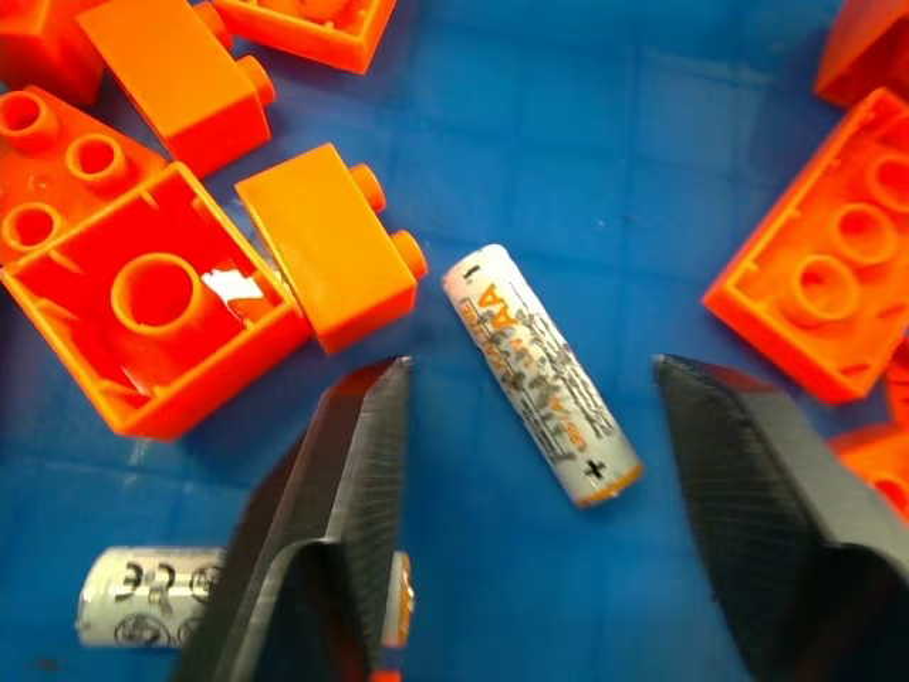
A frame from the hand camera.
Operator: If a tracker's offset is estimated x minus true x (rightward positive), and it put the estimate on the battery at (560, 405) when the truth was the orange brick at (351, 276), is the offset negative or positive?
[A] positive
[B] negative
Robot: A
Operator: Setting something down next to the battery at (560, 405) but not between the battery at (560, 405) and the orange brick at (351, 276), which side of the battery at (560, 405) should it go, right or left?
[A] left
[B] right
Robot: B
